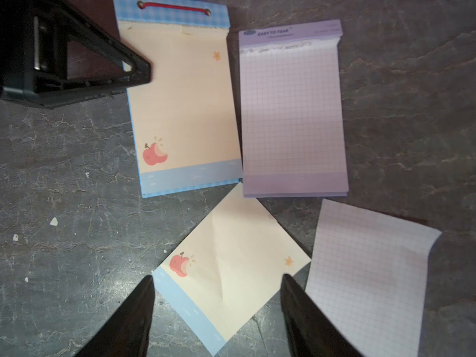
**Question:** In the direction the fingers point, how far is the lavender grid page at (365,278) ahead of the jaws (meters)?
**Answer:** 0.056 meters

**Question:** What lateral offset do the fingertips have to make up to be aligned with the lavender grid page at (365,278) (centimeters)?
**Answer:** Right 12.9 centimeters

